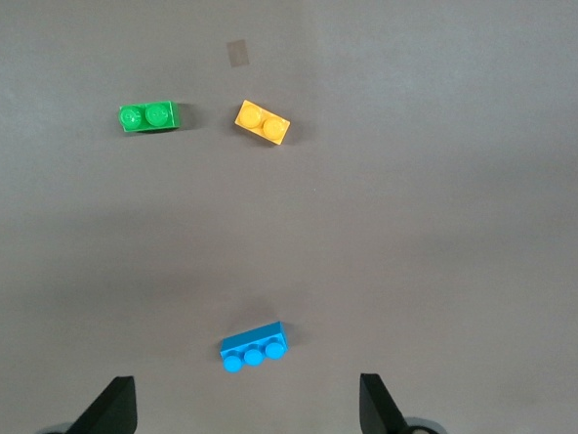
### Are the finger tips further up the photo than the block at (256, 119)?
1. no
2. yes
1

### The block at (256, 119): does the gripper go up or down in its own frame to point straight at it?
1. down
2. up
2

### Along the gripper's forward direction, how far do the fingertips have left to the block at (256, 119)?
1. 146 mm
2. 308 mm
2

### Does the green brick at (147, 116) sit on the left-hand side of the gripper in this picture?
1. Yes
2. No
1

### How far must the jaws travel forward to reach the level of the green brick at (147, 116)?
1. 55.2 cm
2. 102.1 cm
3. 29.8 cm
3

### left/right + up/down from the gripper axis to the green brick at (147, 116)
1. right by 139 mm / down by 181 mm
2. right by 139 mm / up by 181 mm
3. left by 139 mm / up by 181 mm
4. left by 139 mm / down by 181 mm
3

